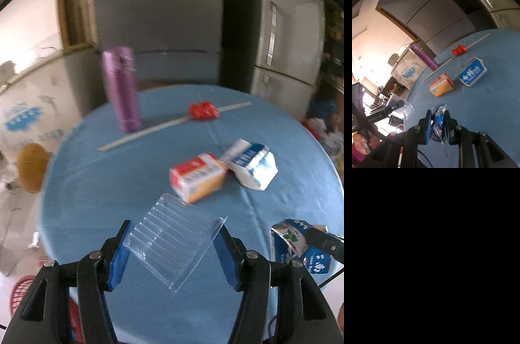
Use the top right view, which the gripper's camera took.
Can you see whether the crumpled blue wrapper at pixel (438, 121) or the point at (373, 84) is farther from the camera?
point at (373, 84)
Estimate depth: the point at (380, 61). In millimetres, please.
2444
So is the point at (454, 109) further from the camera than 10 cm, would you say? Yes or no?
Yes.
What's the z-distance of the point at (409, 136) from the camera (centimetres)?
5.8
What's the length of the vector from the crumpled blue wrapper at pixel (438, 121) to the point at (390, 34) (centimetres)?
226.6
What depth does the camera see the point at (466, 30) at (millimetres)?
605
